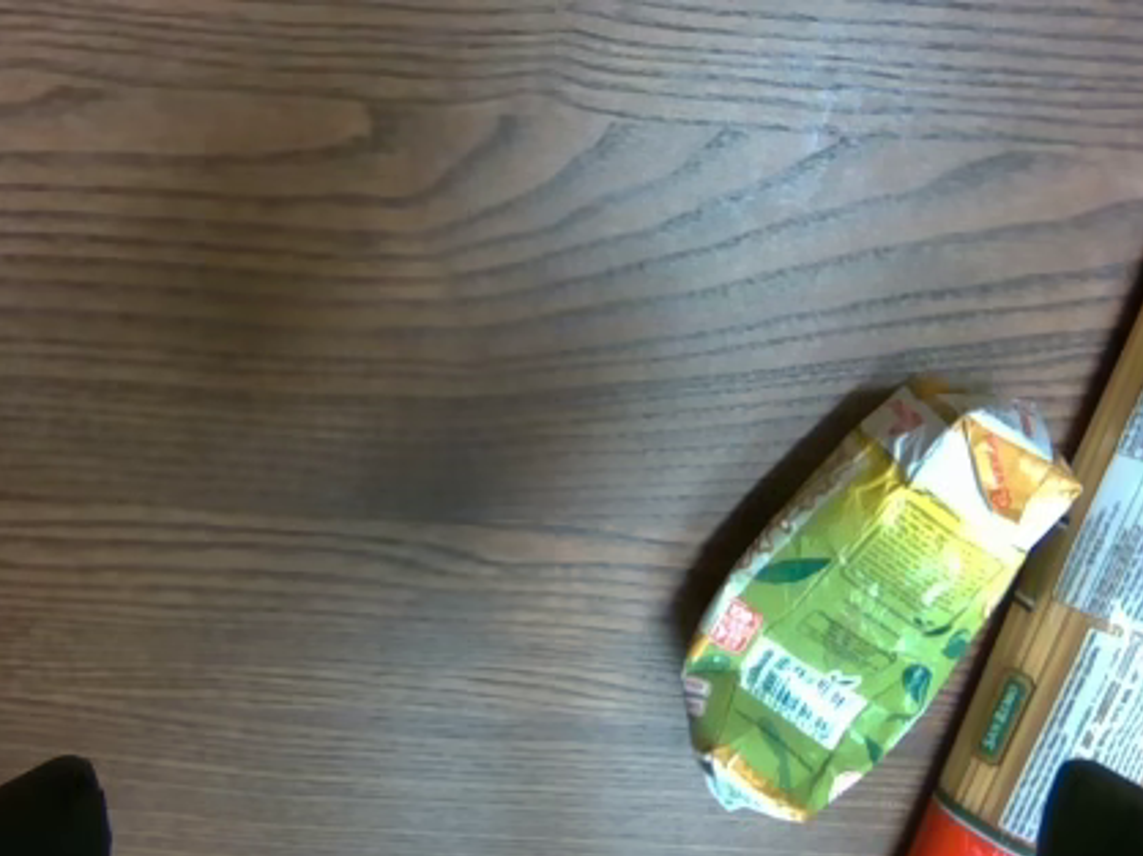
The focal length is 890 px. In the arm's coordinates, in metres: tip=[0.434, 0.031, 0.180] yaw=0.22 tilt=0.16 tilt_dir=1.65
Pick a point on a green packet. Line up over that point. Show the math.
Green packet: at (868, 583)
Where the gripper would land: (544, 424)
Error right in the picture ~ 0.089 m
Error up in the picture ~ -0.034 m
Picture right, in the arm's axes = (cos(yaw), sin(yaw)) = (cos(0.22), sin(0.22)) = (0.976, 0.218)
Picture up, in the arm's axes = (-sin(yaw), cos(yaw)) = (-0.218, 0.976)
Move = error right * picture right + error up * picture up = 0.089 * (0.976, 0.218) + (-0.034) * (-0.218, 0.976) = (0.094, -0.014) m
Target = tip + move = (0.434, 0.031) + (0.094, -0.014) = (0.528, 0.017) m
Distance to move = sqrt(0.094**2 + (-0.014)**2) = 0.095 m
Lined up already (within 0.02 m)? 0.095 >= 0.02, so no
